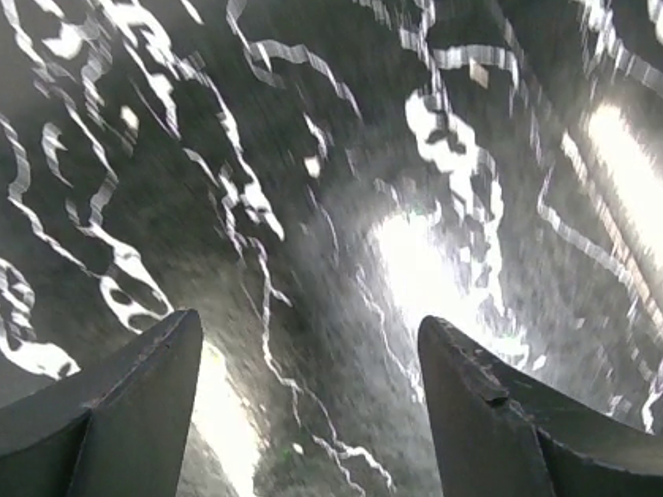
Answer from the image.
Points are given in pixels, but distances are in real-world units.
straight-line distance the spot at (165, 16) to the spot at (339, 255): 6 inches
range to the spot at (339, 255): 11 inches
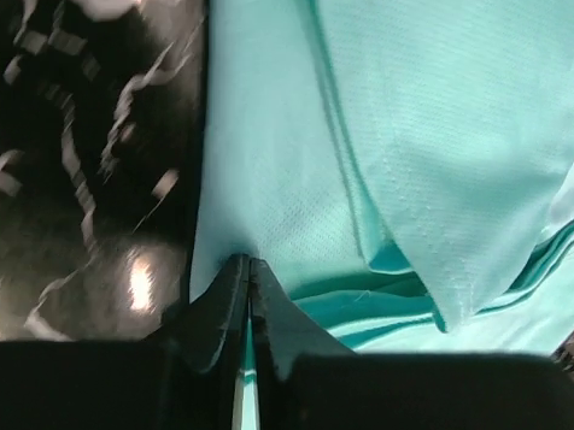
straight-line distance the spot at (346, 105) to the spot at (523, 346): 8 inches
range to the spot at (568, 42): 6 inches
